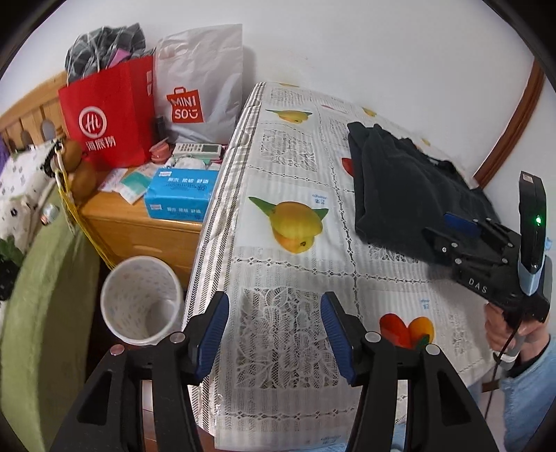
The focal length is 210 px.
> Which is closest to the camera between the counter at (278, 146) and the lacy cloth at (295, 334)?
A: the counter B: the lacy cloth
B
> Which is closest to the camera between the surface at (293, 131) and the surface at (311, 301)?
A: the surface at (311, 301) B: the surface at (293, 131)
A
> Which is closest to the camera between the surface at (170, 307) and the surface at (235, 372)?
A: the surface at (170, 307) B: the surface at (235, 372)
B
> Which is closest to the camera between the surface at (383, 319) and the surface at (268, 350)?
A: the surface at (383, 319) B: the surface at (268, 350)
B
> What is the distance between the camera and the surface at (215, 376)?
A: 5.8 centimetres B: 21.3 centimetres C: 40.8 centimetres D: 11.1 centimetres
D
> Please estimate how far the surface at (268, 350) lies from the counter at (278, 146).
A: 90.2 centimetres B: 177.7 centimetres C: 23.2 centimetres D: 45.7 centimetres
C
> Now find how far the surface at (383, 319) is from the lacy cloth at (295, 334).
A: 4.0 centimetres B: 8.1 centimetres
B
